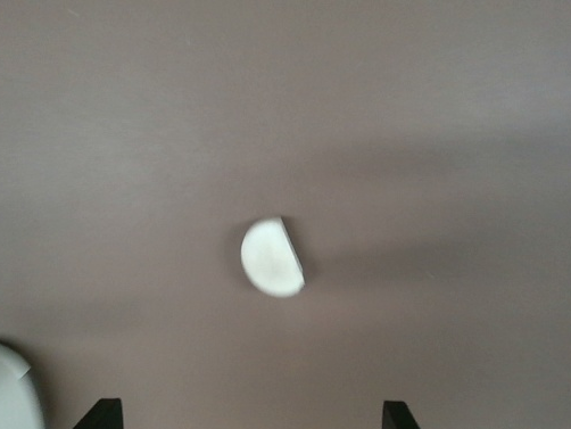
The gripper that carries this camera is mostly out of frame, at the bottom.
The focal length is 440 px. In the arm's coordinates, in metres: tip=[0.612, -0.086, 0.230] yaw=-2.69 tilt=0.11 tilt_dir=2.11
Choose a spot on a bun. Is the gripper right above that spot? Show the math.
Bun: at (272, 258)
Where the gripper would land: (264, 288)
Gap right in the image ≈ 0.006 m
Gap up in the image ≈ 0.025 m
Image right, in the arm's axes = (cos(yaw), sin(yaw)) = (cos(-2.69), sin(-2.69)) = (-0.900, -0.436)
Image up, in the arm's axes = (-sin(yaw), cos(yaw)) = (0.436, -0.900)
Move = gap right × image right + gap up × image up = 0.006 × (-0.900, -0.436) + 0.025 × (0.436, -0.900) = (0.005, -0.025) m
Goal = tip + move = (0.612, -0.086) + (0.005, -0.025) = (0.617, -0.111) m
Length of the move = √(0.005² + (-0.025)²) = 0.025 m
Lined up (within 0.02 m)? 0.025 ≥ 0.02, so no
